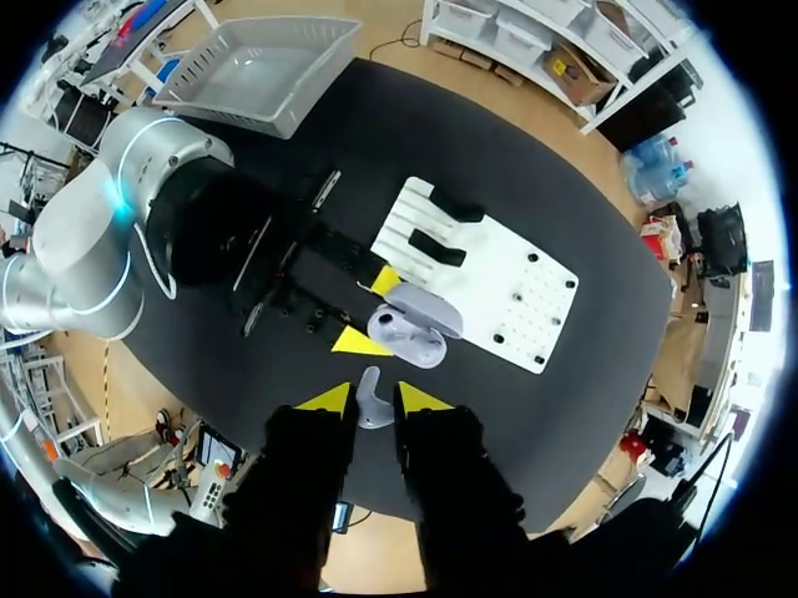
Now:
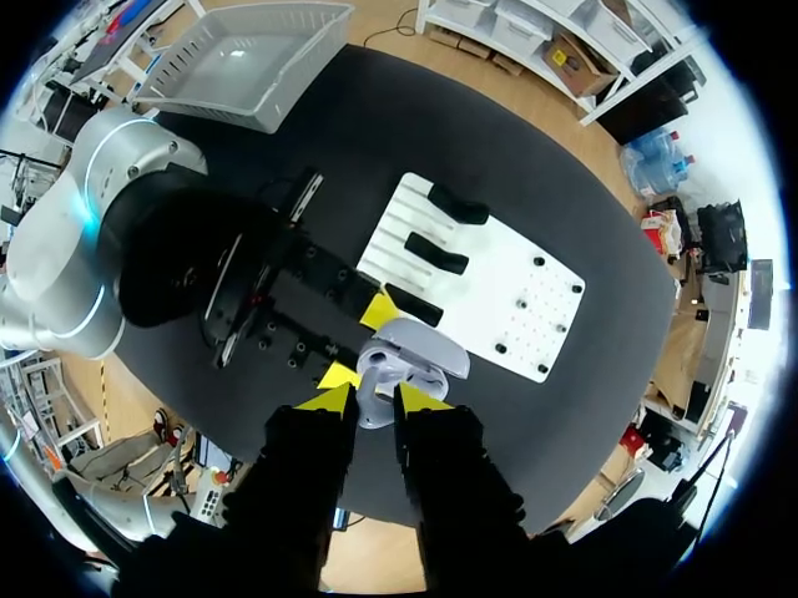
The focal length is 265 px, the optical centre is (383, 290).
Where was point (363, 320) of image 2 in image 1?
[373, 288]
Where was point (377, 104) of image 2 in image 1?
[383, 113]
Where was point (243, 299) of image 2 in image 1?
[268, 275]
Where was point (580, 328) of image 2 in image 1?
[575, 322]
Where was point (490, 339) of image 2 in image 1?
[488, 329]
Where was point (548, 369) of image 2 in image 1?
[544, 360]
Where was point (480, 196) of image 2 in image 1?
[477, 197]
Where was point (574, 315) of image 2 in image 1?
[568, 309]
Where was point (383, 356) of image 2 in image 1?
[390, 318]
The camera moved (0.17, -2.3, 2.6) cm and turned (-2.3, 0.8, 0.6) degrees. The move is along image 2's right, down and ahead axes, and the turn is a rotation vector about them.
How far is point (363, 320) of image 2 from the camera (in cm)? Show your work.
Match in image 1: (373, 288)
Lens distortion: small
With the camera's turn undone = (373, 288) rotated by (2.3, -0.8, -0.6) degrees = (369, 277)
Disparity in y = 277 - 320 = -43 px
Pixels from centre = 277 - 290 = -13 px
Depth = (focal length × move down - pixels from centre × move ahead) / disparity = (265 × (-2.3) - (-13) × 2.6) / (-43) = (-609.5 - (-33.8)) / (-43) = -575.7 / (-43) = 13.4 cm
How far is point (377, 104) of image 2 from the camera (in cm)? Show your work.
Match in image 1: (383, 113)
Lens distortion: too large to triangulate
Estimated depth ≈ 28.8 cm
